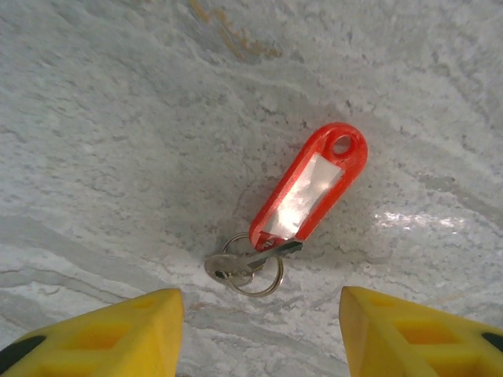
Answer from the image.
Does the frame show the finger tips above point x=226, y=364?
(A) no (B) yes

(B)

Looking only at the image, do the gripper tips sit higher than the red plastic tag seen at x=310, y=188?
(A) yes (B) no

(B)

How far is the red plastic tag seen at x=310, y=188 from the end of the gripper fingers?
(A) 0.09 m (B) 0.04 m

(B)

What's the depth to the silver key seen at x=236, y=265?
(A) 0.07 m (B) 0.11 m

(B)

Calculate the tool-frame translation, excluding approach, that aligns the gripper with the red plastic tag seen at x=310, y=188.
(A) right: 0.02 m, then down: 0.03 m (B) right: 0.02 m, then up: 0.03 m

(B)

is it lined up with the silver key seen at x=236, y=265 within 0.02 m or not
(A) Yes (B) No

(A)

